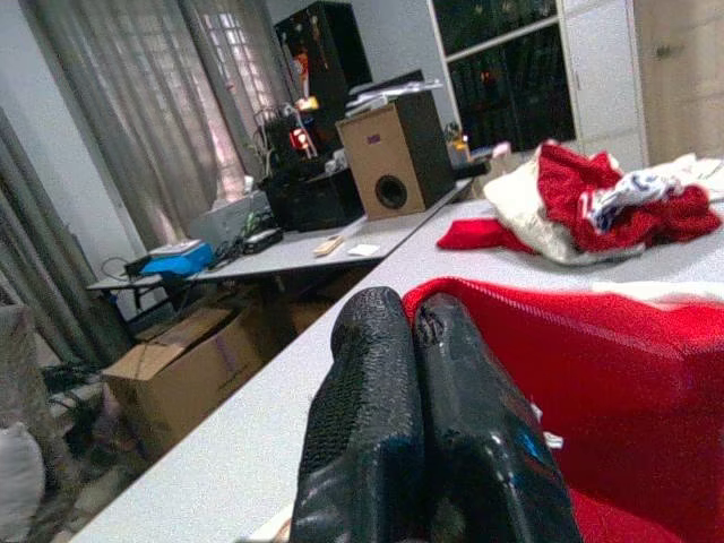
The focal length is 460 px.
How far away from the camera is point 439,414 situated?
60mm

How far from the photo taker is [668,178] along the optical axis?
0.746 meters

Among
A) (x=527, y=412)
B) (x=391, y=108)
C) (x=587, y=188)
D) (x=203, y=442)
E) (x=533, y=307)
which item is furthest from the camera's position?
(x=391, y=108)

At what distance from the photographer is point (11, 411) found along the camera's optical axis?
3.509ft

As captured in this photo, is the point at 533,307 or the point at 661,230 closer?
the point at 533,307

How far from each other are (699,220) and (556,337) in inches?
31.72

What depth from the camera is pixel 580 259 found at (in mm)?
746

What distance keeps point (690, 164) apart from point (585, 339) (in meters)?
1.039

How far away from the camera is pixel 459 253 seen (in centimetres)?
97.3

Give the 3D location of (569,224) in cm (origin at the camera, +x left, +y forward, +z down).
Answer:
(-33.4, 75.1, -8.3)

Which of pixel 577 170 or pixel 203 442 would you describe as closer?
pixel 203 442

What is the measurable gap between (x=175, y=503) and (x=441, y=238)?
2.400ft

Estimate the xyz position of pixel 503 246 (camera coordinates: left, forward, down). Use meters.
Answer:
(-0.279, 0.929, -0.058)

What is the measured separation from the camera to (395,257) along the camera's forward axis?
1.083 metres

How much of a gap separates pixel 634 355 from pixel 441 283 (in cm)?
5.0

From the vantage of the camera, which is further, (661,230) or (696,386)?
(661,230)

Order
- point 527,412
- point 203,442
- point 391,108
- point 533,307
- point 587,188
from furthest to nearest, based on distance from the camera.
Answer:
point 391,108, point 587,188, point 203,442, point 533,307, point 527,412

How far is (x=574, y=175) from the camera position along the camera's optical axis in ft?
2.826

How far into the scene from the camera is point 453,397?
0.061 metres

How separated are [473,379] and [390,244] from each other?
111.9 cm

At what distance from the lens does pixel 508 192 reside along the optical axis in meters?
0.939

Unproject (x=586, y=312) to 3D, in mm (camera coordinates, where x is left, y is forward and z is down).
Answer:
(-50, 103, 9)

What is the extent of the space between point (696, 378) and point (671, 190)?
776 millimetres
